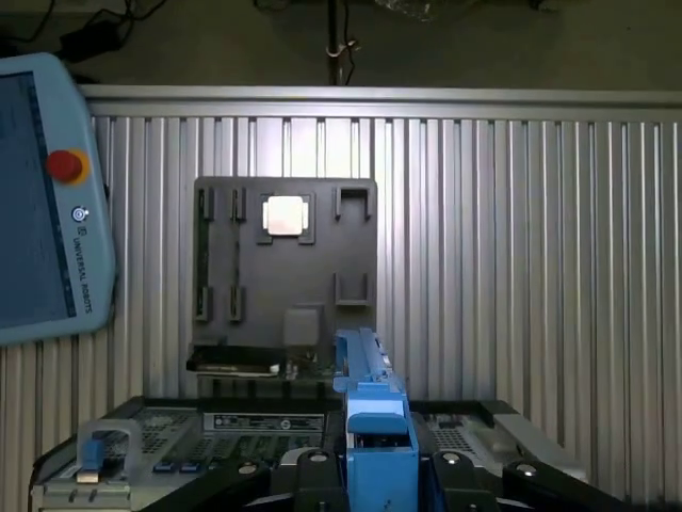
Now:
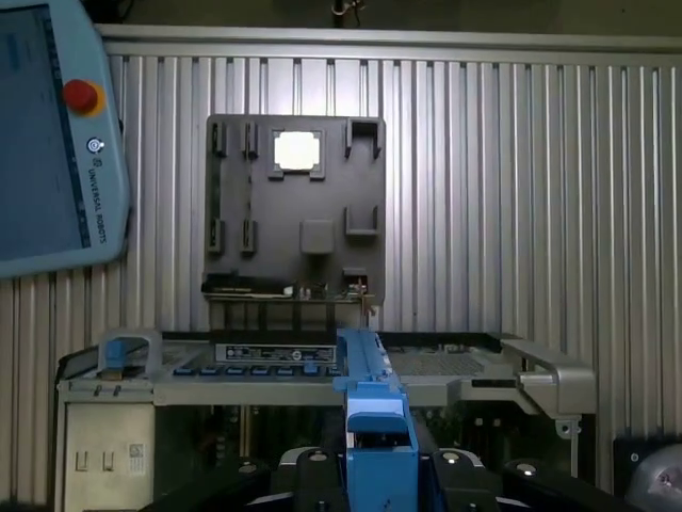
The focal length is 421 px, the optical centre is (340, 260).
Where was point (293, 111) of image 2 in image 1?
[283, 172]
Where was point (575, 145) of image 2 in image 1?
[574, 204]
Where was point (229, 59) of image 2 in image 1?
[217, 118]
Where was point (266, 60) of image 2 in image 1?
[255, 119]
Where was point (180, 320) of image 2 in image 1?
[168, 386]
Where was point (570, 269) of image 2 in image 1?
[567, 332]
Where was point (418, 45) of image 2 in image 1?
[410, 102]
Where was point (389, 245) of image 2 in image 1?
[381, 310]
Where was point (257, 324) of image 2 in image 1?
[246, 391]
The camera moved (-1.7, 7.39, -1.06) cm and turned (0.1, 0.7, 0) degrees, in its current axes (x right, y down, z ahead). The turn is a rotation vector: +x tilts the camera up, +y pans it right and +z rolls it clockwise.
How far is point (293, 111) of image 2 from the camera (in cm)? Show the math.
Match in image 1: (283, 172)
Lens distortion: small
Without the rotation = (283, 172) rotated by (-0.1, -0.7, 0) degrees = (278, 173)
Shift in y = 173 - 111 = 62 px
Pixels from centre = 173 - 260 = -87 px
Depth = (focal length * move down - pixels from centre * move ahead) / shift = (421 * 7.39 - (-87) * (-1.06)) / 62 = (3111.19 - 92.22) / 62 = 3018.97 / 62 = 48.7 cm
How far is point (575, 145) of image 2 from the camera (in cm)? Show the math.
Match in image 1: (574, 204)
Lens distortion: small
Without the rotation = (574, 204) rotated by (-0.1, -0.7, 0) degrees = (567, 205)
Shift in y = 205 - 145 = 60 px
Pixels from centre = 205 - 260 = -55 px
Depth = (focal length * move down - pixels from centre * move ahead) / shift = (421 * 7.39 - (-55) * (-1.06)) / 60 = (3111.19 - 58.3) / 60 = 3052.89 / 60 = 50.9 cm
